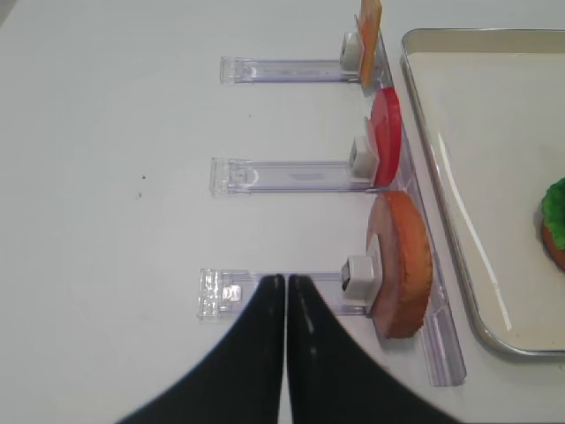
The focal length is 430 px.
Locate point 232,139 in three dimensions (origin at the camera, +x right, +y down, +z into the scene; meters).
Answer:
(-0.047, -0.049, 0.403)

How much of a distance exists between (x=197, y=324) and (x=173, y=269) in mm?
47

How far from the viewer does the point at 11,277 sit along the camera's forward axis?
329 mm

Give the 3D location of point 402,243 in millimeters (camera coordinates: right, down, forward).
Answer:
(67, 29, 244)

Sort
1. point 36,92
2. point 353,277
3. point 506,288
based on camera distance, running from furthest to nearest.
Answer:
1. point 36,92
2. point 506,288
3. point 353,277

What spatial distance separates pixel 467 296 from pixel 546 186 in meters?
0.13

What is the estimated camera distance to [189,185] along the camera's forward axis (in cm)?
37.5

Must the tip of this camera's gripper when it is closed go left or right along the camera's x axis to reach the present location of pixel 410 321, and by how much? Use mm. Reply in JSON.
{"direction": "right", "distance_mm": 74}

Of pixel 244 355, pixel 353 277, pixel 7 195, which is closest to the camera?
pixel 244 355

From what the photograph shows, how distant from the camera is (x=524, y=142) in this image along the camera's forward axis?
39.0cm

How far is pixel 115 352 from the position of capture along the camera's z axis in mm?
301

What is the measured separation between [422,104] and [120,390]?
1.144ft

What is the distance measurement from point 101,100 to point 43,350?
237 mm

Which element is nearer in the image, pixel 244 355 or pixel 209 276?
pixel 244 355

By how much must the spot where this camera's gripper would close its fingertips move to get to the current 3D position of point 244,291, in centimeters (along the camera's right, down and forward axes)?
(-3.0, 4.6, 20.0)

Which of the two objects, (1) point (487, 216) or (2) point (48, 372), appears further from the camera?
(1) point (487, 216)

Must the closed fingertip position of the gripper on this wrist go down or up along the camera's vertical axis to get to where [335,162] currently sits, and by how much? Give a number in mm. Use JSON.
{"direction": "up", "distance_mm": 54}

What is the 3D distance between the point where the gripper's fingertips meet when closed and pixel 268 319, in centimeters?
3.1

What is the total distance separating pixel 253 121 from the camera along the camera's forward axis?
41.5cm

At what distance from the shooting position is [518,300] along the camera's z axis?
0.32 m

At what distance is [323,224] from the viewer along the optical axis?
352 mm

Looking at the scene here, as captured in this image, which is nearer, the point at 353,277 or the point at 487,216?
the point at 353,277

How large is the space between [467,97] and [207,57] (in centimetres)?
27.0

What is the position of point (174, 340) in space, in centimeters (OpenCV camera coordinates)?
(-7.6, 10.4, 30.4)

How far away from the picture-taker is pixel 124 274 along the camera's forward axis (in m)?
0.33

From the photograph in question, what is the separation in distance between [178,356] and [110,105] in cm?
25.4

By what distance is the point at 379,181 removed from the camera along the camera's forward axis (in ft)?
1.17
